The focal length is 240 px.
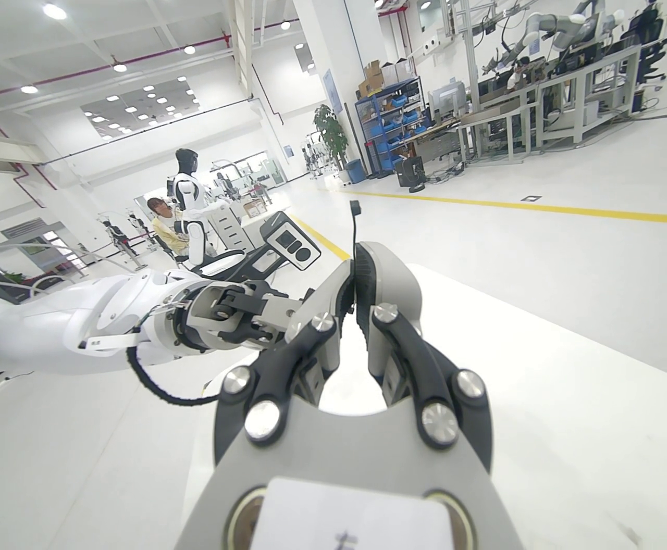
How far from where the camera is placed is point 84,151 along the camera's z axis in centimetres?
499.8

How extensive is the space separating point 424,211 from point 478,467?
286.0 centimetres

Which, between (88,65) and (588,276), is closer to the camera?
(588,276)

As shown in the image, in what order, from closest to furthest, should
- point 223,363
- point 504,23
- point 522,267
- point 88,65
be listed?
point 522,267 < point 223,363 < point 504,23 < point 88,65

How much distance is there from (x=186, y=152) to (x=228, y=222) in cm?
87.1

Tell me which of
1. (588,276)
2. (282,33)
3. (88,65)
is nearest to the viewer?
(588,276)

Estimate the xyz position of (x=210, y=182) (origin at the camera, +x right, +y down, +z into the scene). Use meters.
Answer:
(-3.426, -1.803, 5.535)

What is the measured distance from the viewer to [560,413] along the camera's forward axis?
0.274m

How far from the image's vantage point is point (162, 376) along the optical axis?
1.814 meters

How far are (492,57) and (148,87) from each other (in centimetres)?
690.4

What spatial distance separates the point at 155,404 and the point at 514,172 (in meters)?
4.066

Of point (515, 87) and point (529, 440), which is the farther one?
point (515, 87)

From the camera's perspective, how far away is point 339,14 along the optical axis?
3.739 m

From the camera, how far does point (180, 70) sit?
535.8 cm

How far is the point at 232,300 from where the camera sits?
15.7cm

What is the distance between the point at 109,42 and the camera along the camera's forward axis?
4.355 m

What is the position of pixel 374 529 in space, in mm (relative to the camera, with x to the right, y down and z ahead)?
(4, 50, 42)

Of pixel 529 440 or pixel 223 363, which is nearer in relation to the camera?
pixel 529 440

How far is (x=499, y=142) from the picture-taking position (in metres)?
3.505

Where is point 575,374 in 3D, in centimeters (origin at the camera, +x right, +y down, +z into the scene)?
(29.0, 15.3, 30.3)

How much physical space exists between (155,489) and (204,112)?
704.9cm

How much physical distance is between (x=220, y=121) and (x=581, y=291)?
738.1cm

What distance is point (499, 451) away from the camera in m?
0.263
